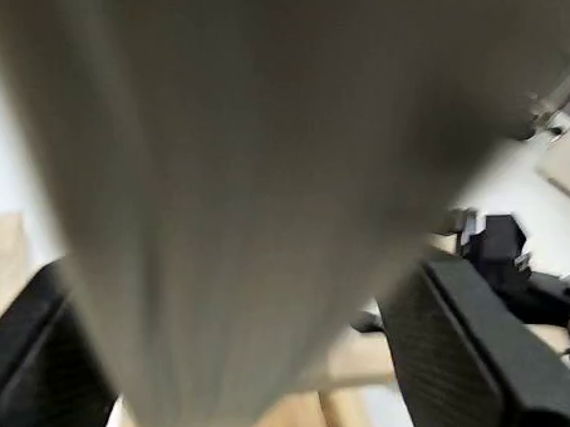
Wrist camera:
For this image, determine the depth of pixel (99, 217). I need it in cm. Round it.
Around 5 cm.
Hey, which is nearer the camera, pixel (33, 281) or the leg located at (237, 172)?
The leg located at (237, 172).
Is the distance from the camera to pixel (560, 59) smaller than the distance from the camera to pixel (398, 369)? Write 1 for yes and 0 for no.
1
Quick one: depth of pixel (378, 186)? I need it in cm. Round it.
Around 5 cm.
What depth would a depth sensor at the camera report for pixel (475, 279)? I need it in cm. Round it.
Around 7 cm.
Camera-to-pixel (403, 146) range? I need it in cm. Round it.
Around 5 cm.
